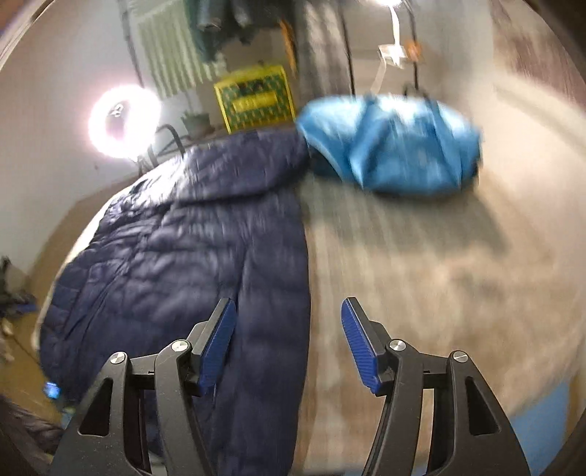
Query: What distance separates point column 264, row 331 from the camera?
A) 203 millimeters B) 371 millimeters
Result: A) 203 millimeters
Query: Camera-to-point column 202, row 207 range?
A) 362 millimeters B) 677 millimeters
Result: A) 362 millimeters
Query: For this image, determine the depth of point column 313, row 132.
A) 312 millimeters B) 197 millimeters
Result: A) 312 millimeters
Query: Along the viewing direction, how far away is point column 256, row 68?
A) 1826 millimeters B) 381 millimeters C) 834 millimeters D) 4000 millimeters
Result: C) 834 millimeters
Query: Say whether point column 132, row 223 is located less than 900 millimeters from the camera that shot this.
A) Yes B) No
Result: A) Yes
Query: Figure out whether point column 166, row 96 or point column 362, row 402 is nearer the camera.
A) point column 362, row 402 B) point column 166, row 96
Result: A) point column 362, row 402
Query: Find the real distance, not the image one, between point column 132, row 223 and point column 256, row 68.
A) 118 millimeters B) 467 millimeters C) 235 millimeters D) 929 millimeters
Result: D) 929 millimeters
